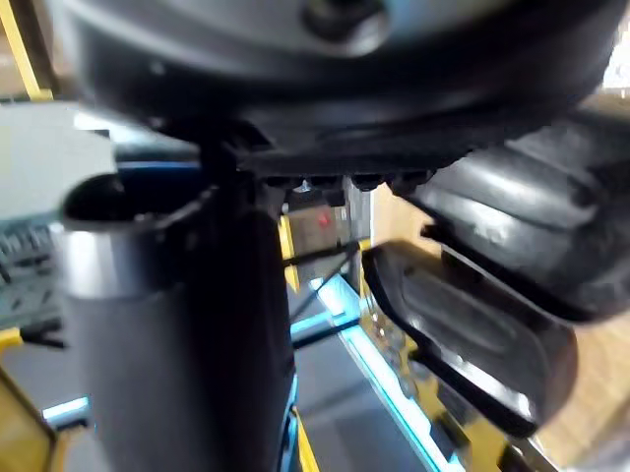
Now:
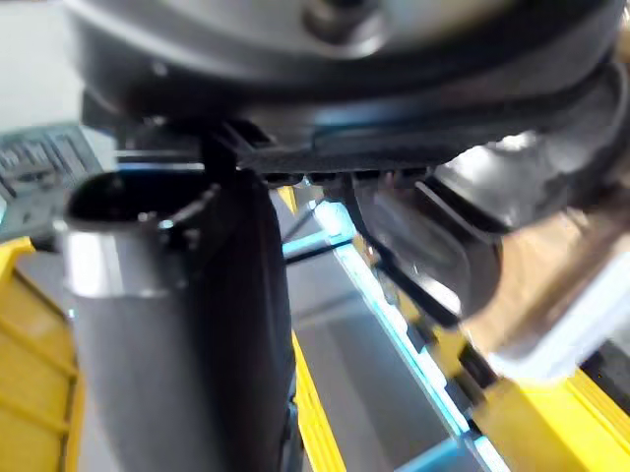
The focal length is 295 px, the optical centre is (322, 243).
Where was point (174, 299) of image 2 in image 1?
on the gripper
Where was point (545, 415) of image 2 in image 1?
out of view
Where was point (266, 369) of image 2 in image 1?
on the gripper
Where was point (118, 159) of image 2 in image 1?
on the gripper
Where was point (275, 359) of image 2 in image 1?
on the gripper
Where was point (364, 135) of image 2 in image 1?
on the gripper
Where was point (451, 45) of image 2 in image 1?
on the gripper
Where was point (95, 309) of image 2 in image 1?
on the gripper
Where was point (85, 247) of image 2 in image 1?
on the gripper
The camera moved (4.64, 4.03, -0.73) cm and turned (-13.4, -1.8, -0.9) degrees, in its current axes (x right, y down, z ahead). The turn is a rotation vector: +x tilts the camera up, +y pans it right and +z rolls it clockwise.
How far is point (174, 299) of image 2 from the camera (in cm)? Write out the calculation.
In image 1: it moves with the camera, so can't triangulate
Depth by eye: about 4.5 cm
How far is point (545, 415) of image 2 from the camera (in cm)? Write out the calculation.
In image 1: out of view, so can't triangulate
Depth by eye: about 65.8 cm
